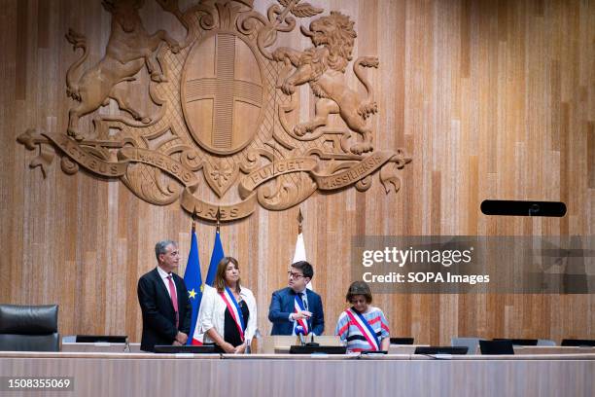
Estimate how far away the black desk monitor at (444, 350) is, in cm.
1051.6
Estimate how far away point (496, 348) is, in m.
11.30
